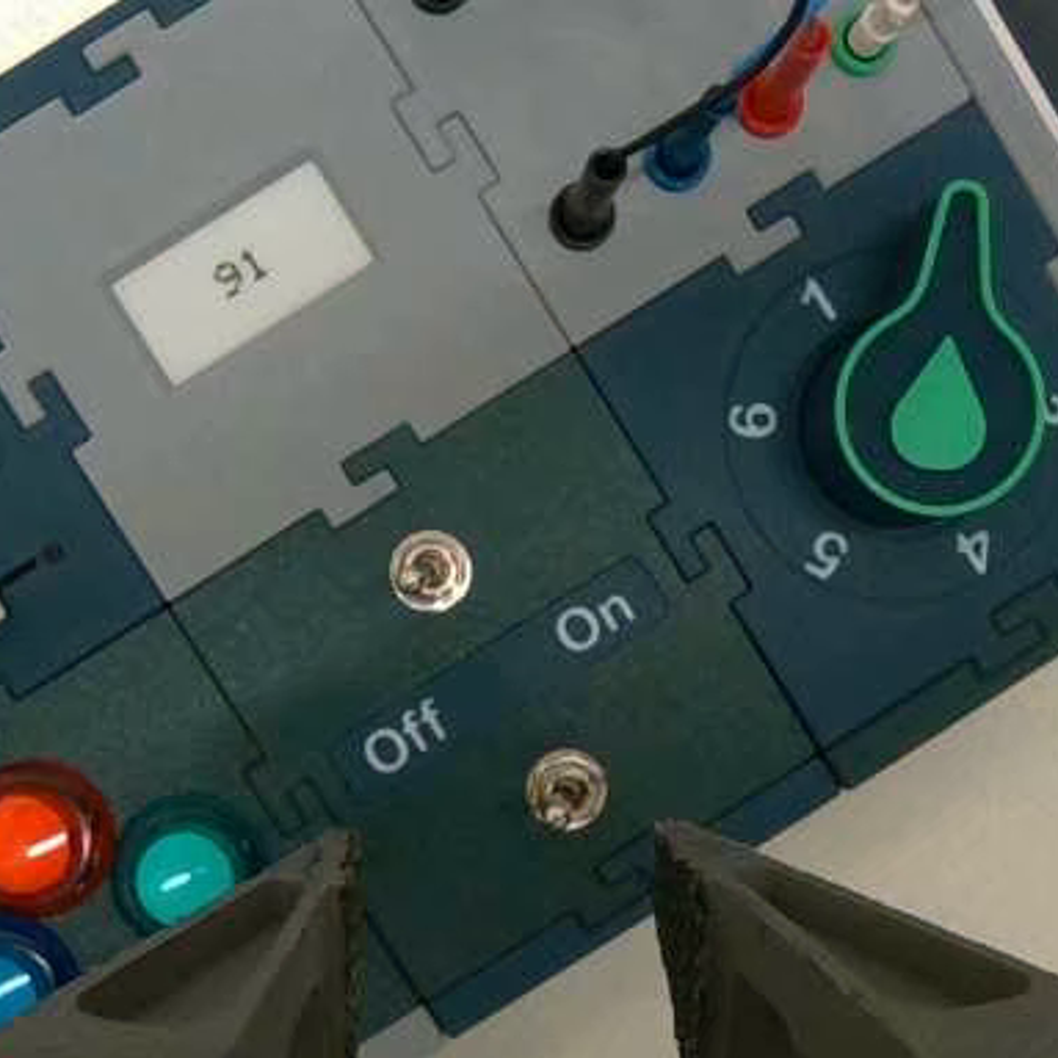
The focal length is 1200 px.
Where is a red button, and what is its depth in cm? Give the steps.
Pixel: (29, 835)
Edges: (35, 761), (35, 918)
Size in pixels = 918 − 761 = 157 px
True size ≈ 3.2 cm
Depth = focal length × true size ÷ size in pixels = 1200 × 3.2 ÷ 157 = 24.5 cm
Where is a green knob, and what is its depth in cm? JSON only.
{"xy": [935, 385], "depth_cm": 23.2}
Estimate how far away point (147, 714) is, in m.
0.25
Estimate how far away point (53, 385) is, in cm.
24.8
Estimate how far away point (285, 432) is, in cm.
25.0
